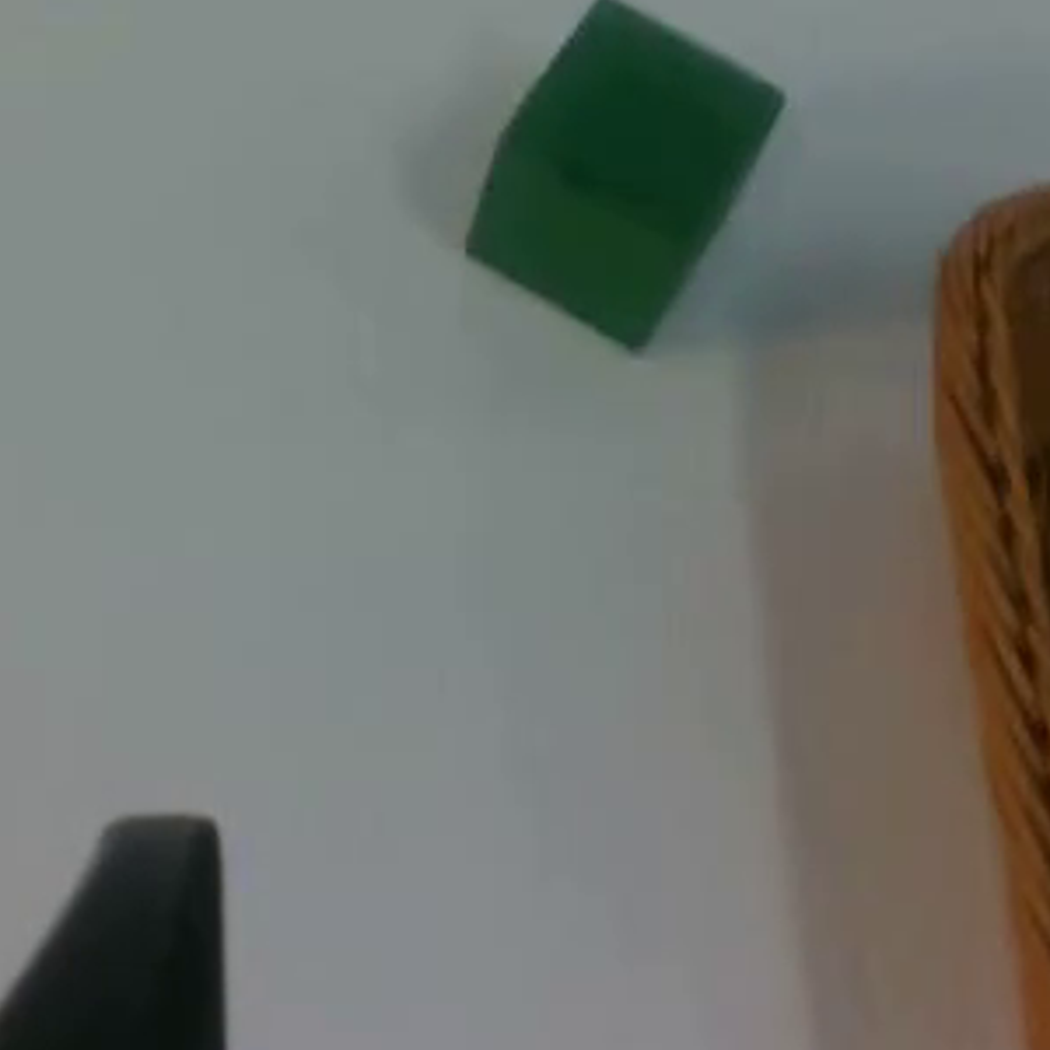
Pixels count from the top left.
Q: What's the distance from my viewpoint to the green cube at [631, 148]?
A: 47.0 centimeters
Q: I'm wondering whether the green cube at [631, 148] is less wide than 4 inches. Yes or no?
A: yes
